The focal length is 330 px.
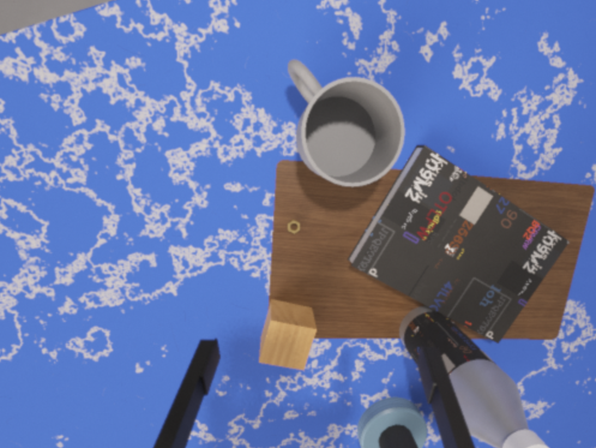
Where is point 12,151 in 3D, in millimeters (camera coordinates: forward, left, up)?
(332, 272, 69)

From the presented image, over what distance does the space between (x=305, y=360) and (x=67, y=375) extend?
0.884ft

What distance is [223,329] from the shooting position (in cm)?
38.6

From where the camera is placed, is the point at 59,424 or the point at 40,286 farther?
the point at 59,424

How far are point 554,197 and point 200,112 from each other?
41.9 cm

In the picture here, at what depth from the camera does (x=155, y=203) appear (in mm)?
351

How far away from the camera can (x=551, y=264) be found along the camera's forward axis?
372 millimetres

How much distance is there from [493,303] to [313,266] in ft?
0.73

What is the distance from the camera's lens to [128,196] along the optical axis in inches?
13.68

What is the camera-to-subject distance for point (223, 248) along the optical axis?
1.198ft

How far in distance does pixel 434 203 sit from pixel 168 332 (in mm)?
331

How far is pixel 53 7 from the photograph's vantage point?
38.32 inches

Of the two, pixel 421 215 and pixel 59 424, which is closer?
pixel 421 215

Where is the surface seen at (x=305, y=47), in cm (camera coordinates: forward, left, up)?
(32.6, -0.8, 17.7)

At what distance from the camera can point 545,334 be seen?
16.41 inches

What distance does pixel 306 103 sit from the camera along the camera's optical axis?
1.108 ft

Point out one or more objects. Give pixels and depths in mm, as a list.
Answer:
- mug (347, 127): 341 mm
- block (287, 335): 338 mm
- book (456, 245): 359 mm
- bottle (479, 390): 265 mm
- nut (290, 222): 356 mm
